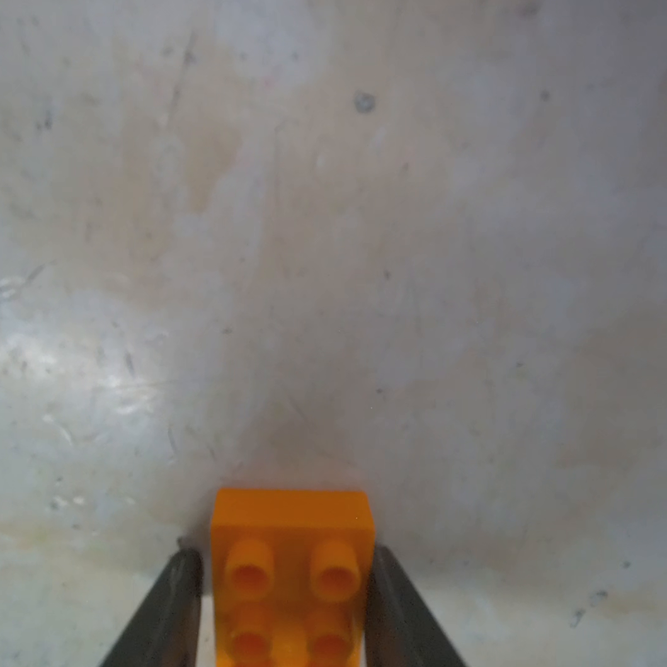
Question: How far do the arm's fingertips sit from the small orange brick seen at (291,569), in meters?
Answer: 0.016 m.

